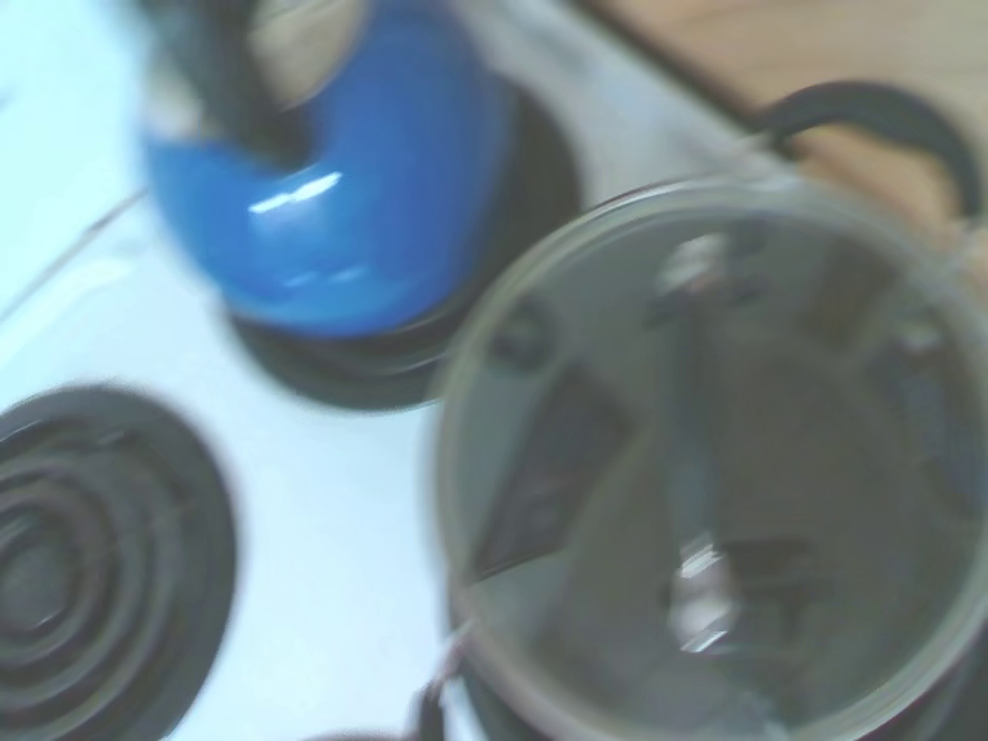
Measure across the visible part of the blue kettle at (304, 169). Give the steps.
Real size ≈ 14.0 cm
Endpoints: (148, 169), (500, 169)
Size in pixels = 500 − 148 = 352 px
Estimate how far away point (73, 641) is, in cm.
42.0
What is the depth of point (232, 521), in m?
0.430
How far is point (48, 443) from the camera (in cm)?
45.7
